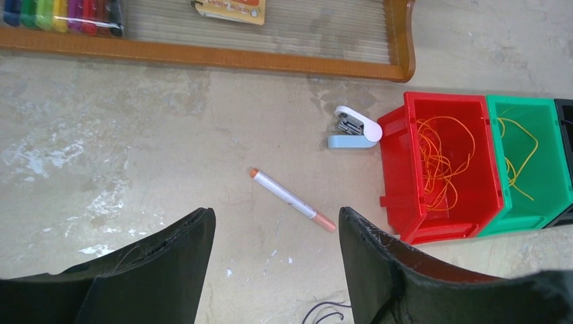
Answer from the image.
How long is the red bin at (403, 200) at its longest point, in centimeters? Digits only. 18.4
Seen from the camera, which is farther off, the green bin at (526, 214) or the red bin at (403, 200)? green bin
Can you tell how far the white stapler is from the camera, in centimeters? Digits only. 37.1
